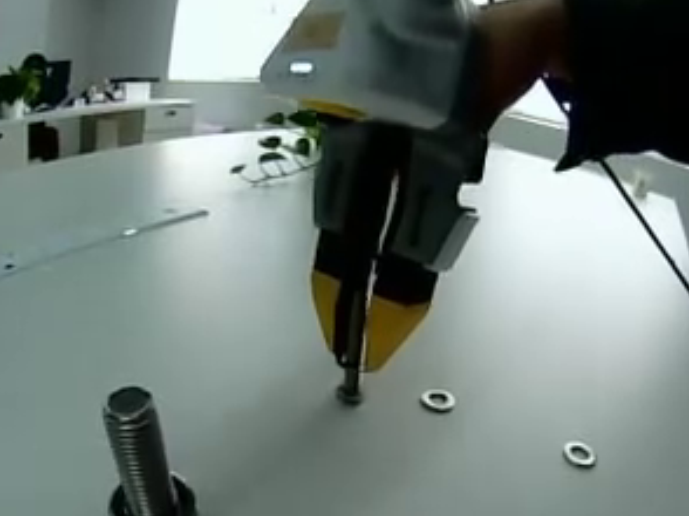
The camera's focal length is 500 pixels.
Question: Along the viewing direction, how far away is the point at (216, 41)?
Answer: roughly 367.8 centimeters

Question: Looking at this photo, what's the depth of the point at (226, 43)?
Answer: roughly 362.3 centimeters

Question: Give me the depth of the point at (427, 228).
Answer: roughly 22.1 centimeters

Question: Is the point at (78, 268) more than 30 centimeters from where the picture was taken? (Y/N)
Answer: Y

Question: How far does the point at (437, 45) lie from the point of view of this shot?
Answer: roughly 15.9 centimeters

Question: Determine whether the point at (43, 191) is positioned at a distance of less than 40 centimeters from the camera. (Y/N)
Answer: N

